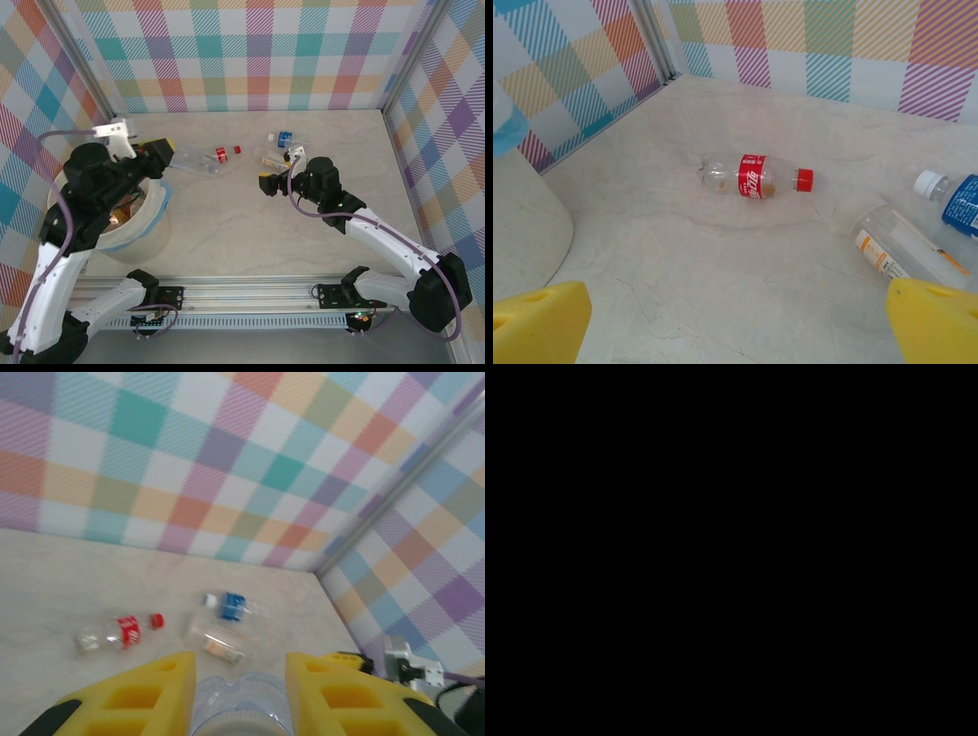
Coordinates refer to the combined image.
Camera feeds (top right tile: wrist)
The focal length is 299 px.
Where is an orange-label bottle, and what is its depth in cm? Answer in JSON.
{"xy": [891, 250], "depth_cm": 29.5}
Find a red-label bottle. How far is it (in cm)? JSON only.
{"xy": [754, 180], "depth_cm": 39.0}
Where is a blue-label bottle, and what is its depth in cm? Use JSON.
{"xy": [959, 201], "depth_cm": 30.0}
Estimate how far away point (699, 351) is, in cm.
30.4
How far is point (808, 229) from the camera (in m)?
0.378
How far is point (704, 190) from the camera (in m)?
0.467
